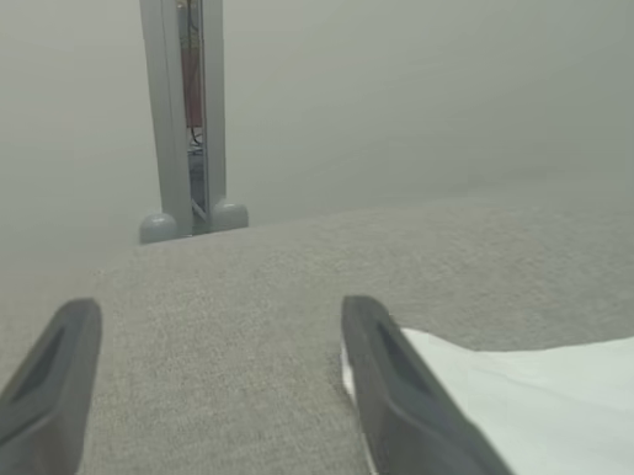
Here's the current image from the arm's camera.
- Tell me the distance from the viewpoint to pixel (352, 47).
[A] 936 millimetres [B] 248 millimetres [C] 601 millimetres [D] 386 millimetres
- C
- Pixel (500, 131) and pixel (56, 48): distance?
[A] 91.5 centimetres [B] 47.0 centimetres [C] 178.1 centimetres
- B
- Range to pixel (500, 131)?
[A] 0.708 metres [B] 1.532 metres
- A
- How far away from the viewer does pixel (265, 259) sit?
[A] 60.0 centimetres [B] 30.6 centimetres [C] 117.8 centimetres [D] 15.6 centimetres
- B
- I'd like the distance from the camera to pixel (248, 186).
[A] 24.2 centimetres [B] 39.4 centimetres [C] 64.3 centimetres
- C
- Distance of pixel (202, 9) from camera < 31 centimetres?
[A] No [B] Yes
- A
